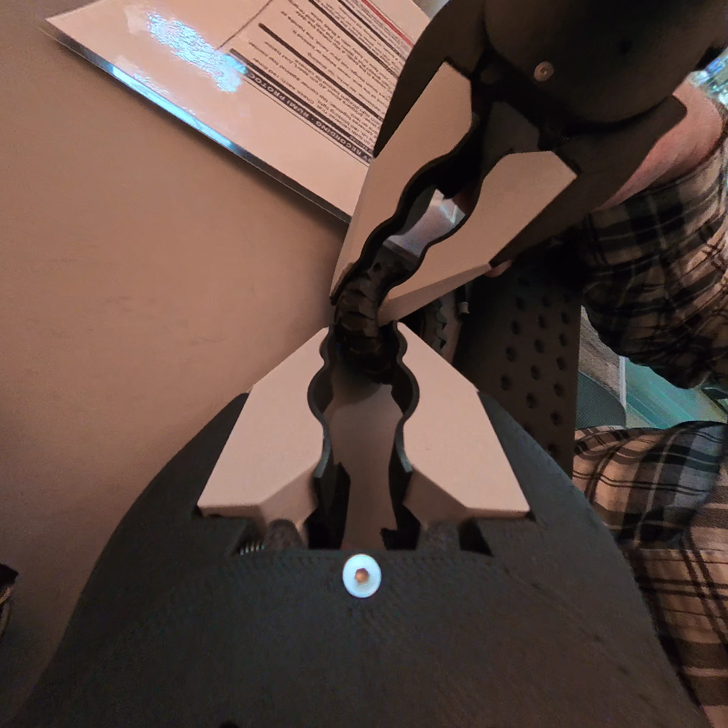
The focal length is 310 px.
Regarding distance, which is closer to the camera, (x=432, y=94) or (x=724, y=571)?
(x=432, y=94)

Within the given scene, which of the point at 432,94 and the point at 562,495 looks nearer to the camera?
the point at 562,495

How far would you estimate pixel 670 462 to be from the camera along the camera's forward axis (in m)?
0.215

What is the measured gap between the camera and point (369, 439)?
0.158 m

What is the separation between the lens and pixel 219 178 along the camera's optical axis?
15.8 centimetres

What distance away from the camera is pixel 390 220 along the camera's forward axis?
5.19 inches

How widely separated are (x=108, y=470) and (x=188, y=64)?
8.23 inches

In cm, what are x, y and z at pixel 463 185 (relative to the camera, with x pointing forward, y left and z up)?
(15.1, -4.9, 8.8)

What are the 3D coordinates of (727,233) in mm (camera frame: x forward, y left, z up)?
(206, -245, 88)

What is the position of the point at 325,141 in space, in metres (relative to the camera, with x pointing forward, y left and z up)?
(0.195, 0.025, 0.142)

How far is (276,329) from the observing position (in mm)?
151

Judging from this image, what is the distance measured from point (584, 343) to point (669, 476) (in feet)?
5.402

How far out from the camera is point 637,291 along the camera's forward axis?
0.245 m

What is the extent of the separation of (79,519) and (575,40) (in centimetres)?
22.9

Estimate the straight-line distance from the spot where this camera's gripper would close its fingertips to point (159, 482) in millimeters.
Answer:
104

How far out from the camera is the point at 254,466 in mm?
72

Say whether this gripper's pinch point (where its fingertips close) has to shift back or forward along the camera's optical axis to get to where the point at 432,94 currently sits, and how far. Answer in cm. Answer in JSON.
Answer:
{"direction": "back", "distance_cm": 3.3}

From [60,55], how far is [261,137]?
0.286ft

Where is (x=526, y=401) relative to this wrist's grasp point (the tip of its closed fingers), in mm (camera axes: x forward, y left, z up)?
(43, -103, -39)

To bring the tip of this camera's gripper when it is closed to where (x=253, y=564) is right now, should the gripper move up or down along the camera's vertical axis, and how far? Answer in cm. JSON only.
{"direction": "down", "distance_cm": 4.9}

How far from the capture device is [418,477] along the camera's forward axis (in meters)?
0.069

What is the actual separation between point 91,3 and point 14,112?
0.081 meters

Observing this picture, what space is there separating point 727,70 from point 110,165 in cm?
523.1

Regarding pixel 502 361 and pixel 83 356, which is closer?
pixel 83 356

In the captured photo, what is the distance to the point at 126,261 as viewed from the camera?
129 millimetres

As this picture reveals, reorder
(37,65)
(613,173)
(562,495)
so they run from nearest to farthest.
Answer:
(562,495)
(613,173)
(37,65)

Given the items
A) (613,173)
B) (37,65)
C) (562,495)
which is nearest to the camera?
(562,495)
